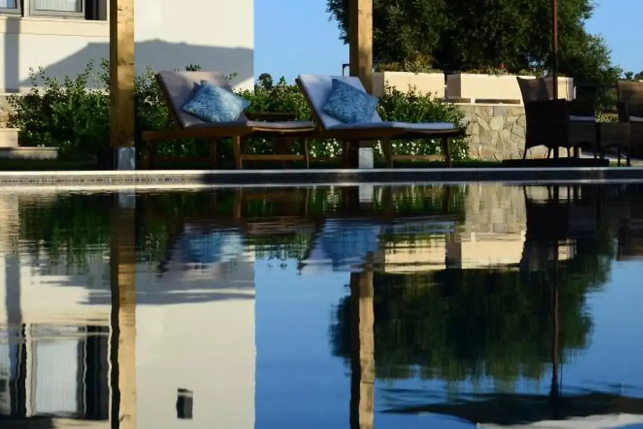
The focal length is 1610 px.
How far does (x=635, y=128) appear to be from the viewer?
18.8 m

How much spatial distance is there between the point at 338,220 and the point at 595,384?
19.9ft

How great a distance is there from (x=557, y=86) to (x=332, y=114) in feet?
13.5

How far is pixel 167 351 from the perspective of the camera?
3.87 metres

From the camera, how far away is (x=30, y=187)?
14.2 metres

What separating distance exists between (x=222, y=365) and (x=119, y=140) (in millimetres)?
12892

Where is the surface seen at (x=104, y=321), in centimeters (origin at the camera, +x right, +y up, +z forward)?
(-59, -29, 448)

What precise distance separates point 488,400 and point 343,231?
515 centimetres

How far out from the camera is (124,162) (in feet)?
53.4

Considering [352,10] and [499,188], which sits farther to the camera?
[352,10]

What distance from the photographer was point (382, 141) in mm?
18234

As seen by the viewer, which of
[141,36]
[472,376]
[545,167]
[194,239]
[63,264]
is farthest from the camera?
[141,36]

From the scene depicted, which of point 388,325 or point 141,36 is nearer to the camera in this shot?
point 388,325

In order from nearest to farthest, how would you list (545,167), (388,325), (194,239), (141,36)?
(388,325), (194,239), (545,167), (141,36)

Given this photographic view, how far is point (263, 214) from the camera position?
10097 millimetres

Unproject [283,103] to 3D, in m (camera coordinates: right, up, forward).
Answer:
(-0.46, 1.35, 19.62)

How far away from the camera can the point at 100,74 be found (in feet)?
70.5

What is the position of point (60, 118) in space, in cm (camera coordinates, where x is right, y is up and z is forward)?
(-317, 117, 1983)

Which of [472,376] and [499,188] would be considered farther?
[499,188]

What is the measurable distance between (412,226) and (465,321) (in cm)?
427

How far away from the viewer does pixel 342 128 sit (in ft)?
53.6

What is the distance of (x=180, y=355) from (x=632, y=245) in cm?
405

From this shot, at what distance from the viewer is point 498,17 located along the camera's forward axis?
40.0m
